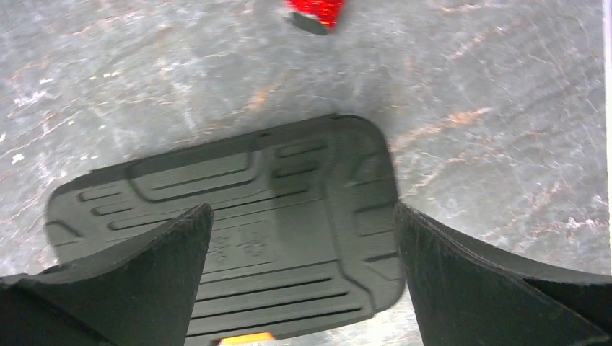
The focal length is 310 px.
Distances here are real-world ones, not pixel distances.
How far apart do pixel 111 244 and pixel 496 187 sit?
292mm

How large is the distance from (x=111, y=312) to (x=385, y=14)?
0.255 metres

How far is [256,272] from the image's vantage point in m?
0.205

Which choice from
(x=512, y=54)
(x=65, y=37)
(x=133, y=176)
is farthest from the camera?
(x=65, y=37)

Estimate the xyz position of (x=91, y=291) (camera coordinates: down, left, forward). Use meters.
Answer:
(0.025, 0.046, 0.066)

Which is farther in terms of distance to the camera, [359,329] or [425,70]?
[359,329]

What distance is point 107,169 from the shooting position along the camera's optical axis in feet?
0.714

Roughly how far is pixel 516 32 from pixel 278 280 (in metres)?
0.252

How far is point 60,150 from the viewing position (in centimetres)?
28.1

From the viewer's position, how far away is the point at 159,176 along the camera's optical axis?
20.2 centimetres

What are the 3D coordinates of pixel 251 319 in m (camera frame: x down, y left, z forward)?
(0.099, 0.036, 0.212)

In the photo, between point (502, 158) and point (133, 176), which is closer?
point (133, 176)

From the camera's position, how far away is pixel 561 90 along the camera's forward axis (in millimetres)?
236

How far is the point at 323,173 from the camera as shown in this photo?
194 millimetres

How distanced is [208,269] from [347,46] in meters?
0.197

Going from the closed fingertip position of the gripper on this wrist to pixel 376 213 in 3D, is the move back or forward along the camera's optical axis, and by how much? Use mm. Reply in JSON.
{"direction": "forward", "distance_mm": 45}

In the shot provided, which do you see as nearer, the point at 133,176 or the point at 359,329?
the point at 133,176

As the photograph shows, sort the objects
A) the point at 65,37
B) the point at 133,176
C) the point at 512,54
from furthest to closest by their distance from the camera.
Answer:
the point at 65,37
the point at 512,54
the point at 133,176

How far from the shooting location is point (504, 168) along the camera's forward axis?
0.247 m

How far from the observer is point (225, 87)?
0.260 m

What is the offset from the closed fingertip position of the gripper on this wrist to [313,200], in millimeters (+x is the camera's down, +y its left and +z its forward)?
(-1, -7, 47)

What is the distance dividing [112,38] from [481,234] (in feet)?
1.152

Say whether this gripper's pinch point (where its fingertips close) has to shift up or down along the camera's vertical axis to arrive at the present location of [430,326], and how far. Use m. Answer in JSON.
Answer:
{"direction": "down", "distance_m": 0.035}

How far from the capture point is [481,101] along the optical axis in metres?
0.243

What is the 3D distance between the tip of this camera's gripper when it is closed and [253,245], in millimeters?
69

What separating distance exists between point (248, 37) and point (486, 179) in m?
0.224

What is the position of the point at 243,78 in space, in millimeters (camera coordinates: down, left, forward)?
(-79, 51, 258)
